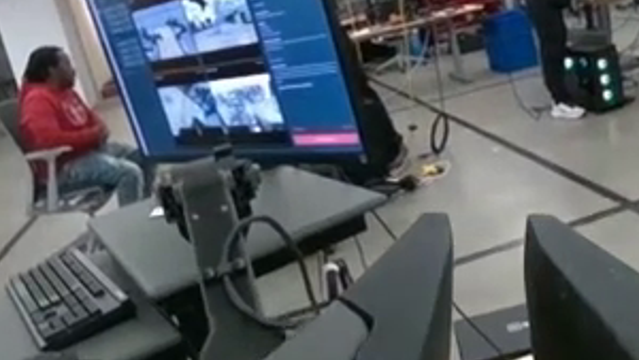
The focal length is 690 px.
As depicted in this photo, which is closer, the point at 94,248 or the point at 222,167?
the point at 222,167

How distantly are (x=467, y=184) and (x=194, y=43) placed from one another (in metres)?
3.145

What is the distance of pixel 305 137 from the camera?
1189 millimetres

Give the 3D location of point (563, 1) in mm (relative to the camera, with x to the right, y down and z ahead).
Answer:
(1759, -1292, 4733)

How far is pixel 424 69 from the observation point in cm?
652.0

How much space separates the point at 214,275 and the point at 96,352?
0.689 metres

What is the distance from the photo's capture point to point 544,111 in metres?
5.239

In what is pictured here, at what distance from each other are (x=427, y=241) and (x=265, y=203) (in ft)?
4.479

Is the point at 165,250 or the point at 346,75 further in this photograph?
the point at 165,250

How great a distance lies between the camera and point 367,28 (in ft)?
19.760

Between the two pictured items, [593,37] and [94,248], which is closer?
[94,248]

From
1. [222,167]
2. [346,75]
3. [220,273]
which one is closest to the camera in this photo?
[220,273]

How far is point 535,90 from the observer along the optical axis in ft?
19.067

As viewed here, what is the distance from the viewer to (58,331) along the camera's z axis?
1215 millimetres

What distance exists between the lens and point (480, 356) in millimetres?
2135

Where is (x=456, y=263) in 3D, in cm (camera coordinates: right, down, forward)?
(65.6, 39.2, 326.8)

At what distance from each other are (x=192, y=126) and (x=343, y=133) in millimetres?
414

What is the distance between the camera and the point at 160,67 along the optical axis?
1.409 metres

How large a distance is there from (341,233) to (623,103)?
430.6 cm

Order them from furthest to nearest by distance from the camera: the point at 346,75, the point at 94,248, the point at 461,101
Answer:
the point at 461,101, the point at 94,248, the point at 346,75

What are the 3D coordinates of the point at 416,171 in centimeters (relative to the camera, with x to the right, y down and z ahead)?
(65.6, -6.0, 461.9)

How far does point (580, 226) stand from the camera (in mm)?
3276

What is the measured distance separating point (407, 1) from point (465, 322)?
164.34 inches
